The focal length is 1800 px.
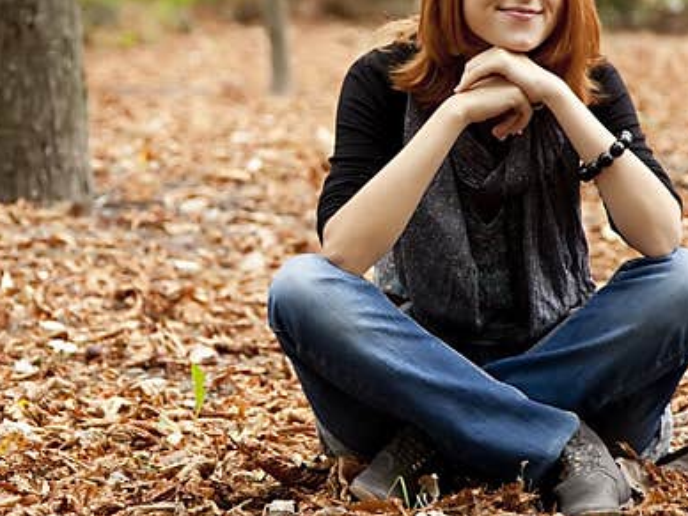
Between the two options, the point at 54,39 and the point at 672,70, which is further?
the point at 672,70

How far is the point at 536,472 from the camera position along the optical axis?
404cm

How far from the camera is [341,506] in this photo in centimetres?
410

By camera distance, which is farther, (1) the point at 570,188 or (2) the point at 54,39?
(2) the point at 54,39

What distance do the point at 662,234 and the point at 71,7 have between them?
416 cm

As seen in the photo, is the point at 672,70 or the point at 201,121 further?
the point at 672,70

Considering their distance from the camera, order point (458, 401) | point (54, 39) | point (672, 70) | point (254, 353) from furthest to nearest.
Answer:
point (672, 70) → point (54, 39) → point (254, 353) → point (458, 401)

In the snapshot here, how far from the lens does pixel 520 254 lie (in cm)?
418

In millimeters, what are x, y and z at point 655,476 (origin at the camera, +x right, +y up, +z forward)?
(732, -513, 4277)

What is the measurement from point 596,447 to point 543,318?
1.07 feet

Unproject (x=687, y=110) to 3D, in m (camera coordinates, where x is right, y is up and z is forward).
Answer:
(2.14, 0.92, 11.31)

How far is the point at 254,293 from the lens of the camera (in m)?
6.48

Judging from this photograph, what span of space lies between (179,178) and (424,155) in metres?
4.82

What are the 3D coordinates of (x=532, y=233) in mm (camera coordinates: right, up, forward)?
(433, 57, 4160)

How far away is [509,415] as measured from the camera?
4000mm

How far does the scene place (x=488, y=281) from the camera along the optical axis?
13.8ft

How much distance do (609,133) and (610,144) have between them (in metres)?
0.04

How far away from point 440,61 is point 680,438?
1332 mm

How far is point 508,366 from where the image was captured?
411 centimetres

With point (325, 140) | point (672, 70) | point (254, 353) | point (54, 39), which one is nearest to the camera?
point (254, 353)

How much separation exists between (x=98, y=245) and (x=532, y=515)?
3.33 meters

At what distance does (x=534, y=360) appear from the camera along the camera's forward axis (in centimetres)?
410

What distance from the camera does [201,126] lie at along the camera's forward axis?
1069 cm
